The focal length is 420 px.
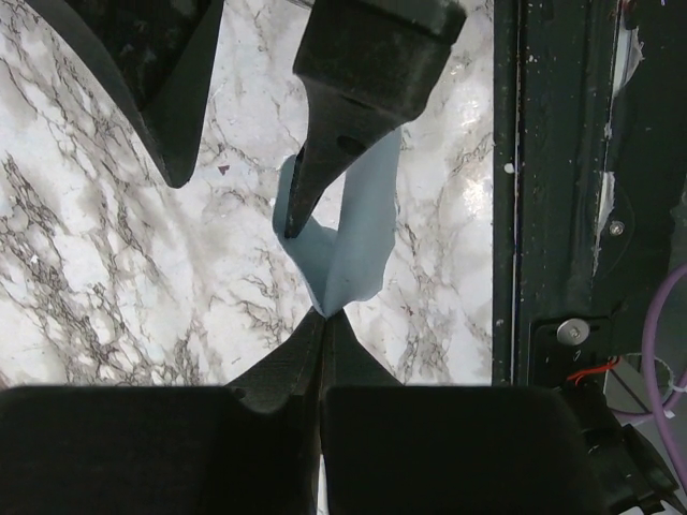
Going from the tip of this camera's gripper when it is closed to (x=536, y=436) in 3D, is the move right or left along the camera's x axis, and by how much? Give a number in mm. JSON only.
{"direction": "right", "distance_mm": 21}

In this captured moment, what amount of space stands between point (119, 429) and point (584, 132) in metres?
0.361

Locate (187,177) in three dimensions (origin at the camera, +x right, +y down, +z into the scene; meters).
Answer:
(-0.066, -0.035, 0.173)

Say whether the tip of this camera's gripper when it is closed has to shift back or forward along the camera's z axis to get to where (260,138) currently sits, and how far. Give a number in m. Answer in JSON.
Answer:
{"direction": "forward", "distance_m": 0.171}

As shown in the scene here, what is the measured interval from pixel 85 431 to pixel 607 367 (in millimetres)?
464

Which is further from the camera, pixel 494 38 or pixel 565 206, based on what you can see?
pixel 565 206

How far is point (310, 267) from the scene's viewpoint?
0.152 meters

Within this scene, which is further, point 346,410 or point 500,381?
point 500,381

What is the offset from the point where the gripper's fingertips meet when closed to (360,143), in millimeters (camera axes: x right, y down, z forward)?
(10, -48, -48)

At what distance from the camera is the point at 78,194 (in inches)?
13.46

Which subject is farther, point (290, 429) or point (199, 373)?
point (199, 373)

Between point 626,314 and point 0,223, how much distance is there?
555 mm

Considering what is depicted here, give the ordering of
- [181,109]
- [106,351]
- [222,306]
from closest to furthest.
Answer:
[181,109]
[222,306]
[106,351]

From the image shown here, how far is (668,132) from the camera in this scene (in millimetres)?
309

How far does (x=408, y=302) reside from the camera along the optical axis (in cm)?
38.1

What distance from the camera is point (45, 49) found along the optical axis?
0.969 feet

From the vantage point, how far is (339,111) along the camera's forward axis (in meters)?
0.088

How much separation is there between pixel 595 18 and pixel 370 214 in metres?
0.243

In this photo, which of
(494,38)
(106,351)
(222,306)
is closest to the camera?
(494,38)

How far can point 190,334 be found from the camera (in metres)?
0.401

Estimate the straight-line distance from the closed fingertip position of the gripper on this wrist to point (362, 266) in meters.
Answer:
0.022

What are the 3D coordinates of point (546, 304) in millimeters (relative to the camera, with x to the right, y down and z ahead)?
(181, 38, 380)

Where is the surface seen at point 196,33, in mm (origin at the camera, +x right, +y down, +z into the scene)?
(-49, -74, 135)

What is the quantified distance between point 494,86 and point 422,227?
118 millimetres

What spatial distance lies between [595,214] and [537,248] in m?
0.051

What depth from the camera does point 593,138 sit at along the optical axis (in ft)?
1.033

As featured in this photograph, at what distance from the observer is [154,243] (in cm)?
36.0
